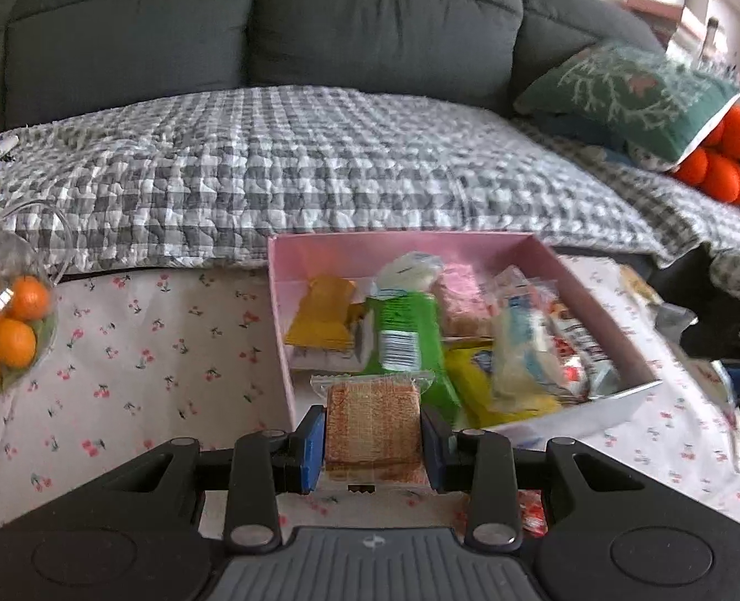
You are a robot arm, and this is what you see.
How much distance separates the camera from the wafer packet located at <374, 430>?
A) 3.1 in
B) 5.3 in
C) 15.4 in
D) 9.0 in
B)
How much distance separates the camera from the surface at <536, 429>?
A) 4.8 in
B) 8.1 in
B)
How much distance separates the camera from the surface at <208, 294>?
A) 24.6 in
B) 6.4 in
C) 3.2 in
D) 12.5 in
D)
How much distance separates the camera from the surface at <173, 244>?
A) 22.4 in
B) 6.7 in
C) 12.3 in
C)
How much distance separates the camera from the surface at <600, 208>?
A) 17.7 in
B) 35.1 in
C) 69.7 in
A)
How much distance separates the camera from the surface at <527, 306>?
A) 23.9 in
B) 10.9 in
B)
